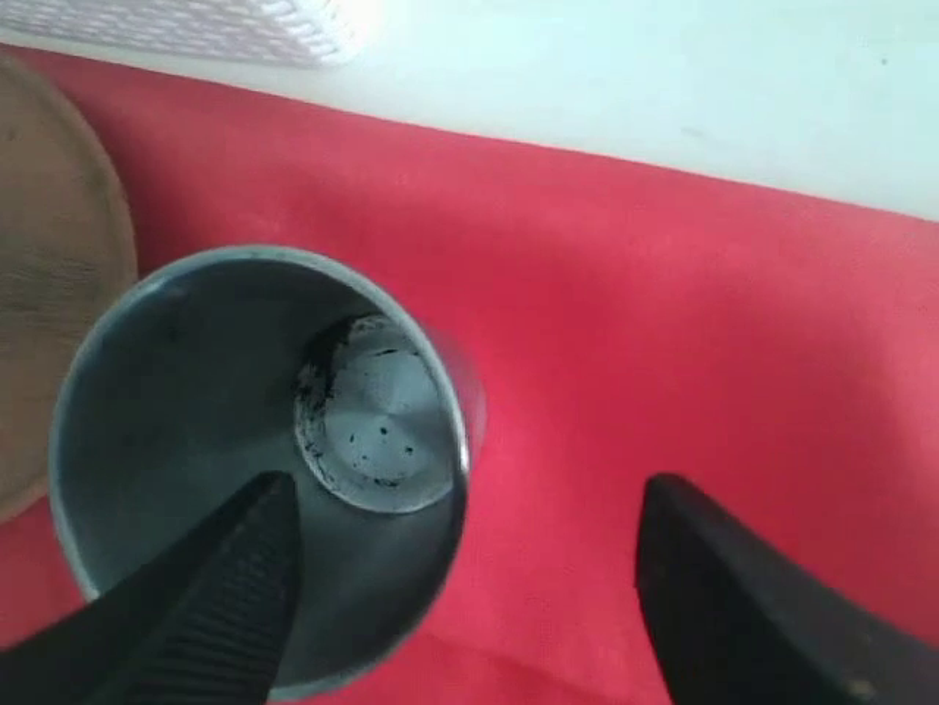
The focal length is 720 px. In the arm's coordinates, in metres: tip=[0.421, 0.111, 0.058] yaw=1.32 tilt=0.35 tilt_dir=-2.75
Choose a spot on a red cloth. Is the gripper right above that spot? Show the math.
Red cloth: pixel (735, 337)
Where the gripper would land: (475, 526)
Error right in the image: about 0.049 m
Error up in the image: about 0.028 m
Image right, in the arm's axes = (cos(yaw), sin(yaw)) = (cos(1.32), sin(1.32)) = (0.248, 0.969)
Image up, in the arm's axes = (-sin(yaw), cos(yaw)) = (-0.969, 0.248)
Move = error right * image right + error up * image up = 0.049 * (0.248, 0.969) + 0.028 * (-0.969, 0.248) = (-0.015, 0.054) m
Goal = tip + move = (0.421, 0.111) + (-0.015, 0.054) = (0.406, 0.165) m
Length of the move = sqrt((-0.015)^2 + 0.054^2) = 0.056 m
Lined up (within 0.02 m)? 0.056 >= 0.02, so no
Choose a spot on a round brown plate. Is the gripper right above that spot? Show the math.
Round brown plate: pixel (66, 234)
Where the gripper would land: (475, 526)
Error right in the image: about -0.134 m
Error up in the image: about 0.049 m
Image right, in the arm's axes = (cos(yaw), sin(yaw)) = (cos(1.32), sin(1.32)) = (0.248, 0.969)
Image up, in the arm's axes = (-sin(yaw), cos(yaw)) = (-0.969, 0.248)
Move = error right * image right + error up * image up = -0.134 * (0.248, 0.969) + 0.049 * (-0.969, 0.248) = (-0.081, -0.118) m
Goal = tip + move = (0.421, 0.111) + (-0.081, -0.118) = (0.340, -0.007) m
Length of the move = sqrt((-0.081)^2 + (-0.118)^2) = 0.143 m
Lined up (within 0.02 m)? 0.143 >= 0.02, so no
